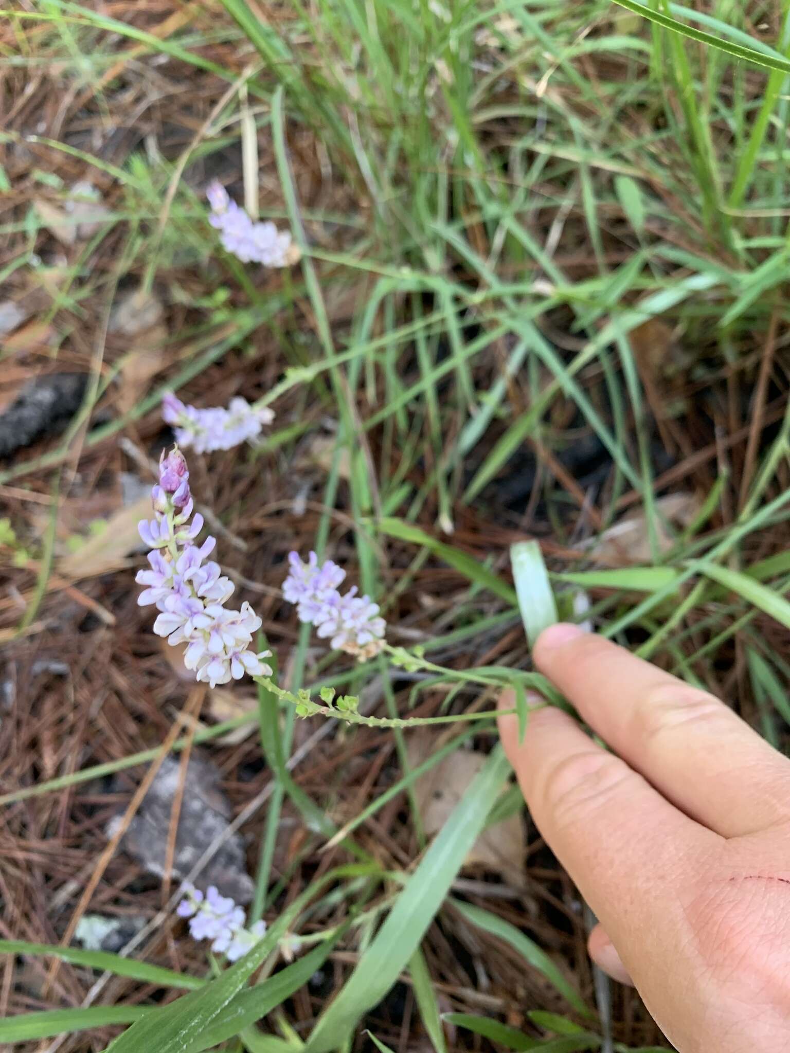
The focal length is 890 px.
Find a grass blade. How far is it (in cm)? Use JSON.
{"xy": [523, 951], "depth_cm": 23.3}
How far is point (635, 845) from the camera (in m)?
0.188
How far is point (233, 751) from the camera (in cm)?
28.1
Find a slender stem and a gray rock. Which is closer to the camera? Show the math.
Slender stem: at (373, 720), depth ≈ 16.4 cm
Gray rock: at (190, 831), depth ≈ 26.9 cm
Depths: 16.4 < 26.9
Closer: slender stem
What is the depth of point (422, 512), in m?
0.297
